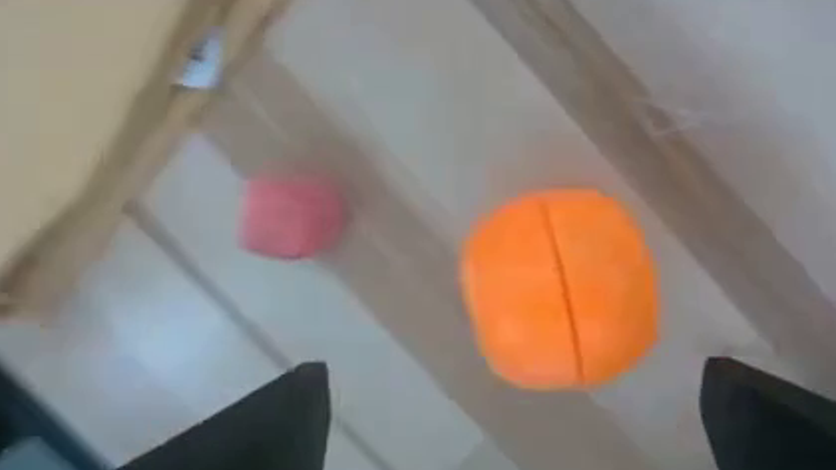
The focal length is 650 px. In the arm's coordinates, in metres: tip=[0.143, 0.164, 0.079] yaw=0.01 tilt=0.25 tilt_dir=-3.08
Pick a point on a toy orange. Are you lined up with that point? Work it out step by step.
Toy orange: at (558, 259)
Going straight down, the gripper lands at: (553, 279)
Error right in the picture ≈ 0.000 m
Error up in the picture ≈ 0.004 m
Picture right, in the arm's axes = (cos(yaw), sin(yaw)) = (cos(0.01), sin(0.01)) = (1.000, 0.010)
Picture up, in the arm's axes = (-sin(yaw), cos(yaw)) = (-0.010, 1.000)
Move = error right × picture right + error up × picture up = 0.000 × (1.000, 0.010) + 0.004 × (-0.010, 1.000) = (0.000, 0.004) m
New position = tip + move = (0.143, 0.164) + (0.000, 0.004) = (0.143, 0.168) m
Distance to move = √(0.000² + 0.004²) = 0.004 m
Lined up (within 0.02 m)? 0.004 < 0.02, so yes
